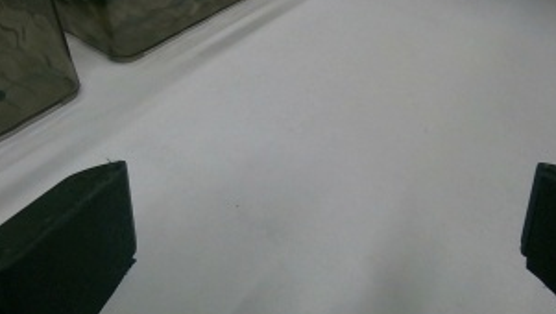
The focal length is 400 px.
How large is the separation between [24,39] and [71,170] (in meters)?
0.056

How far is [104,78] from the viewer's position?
0.686 feet

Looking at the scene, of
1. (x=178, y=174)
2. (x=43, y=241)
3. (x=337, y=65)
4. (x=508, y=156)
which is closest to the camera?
(x=43, y=241)

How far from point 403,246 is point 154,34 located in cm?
17.0

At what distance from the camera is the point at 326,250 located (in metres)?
0.153

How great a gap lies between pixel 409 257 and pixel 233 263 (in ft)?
0.220

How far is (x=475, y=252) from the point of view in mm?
157

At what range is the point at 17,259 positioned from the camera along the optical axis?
59 millimetres

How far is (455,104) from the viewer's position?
0.723 ft

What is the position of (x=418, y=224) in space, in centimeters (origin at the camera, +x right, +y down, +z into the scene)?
(5.8, 2.8, 16.4)

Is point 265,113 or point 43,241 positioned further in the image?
point 265,113

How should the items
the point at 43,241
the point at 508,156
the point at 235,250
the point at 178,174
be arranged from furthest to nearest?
the point at 508,156, the point at 178,174, the point at 235,250, the point at 43,241

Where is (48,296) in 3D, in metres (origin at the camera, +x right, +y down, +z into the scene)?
(-0.036, 0.022, 0.065)

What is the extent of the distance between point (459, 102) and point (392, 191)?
0.084 m

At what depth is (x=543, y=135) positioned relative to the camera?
20.9 cm

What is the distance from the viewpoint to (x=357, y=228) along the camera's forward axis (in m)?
0.161

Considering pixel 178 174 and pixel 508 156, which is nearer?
pixel 178 174

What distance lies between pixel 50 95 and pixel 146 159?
57 millimetres

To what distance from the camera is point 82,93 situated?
0.200 meters

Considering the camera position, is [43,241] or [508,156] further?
[508,156]

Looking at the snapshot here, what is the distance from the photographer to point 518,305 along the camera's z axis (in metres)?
0.144

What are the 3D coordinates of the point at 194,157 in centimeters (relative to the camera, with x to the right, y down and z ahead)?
(-3.6, 0.0, 17.8)

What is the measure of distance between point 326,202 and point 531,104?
5.85 inches
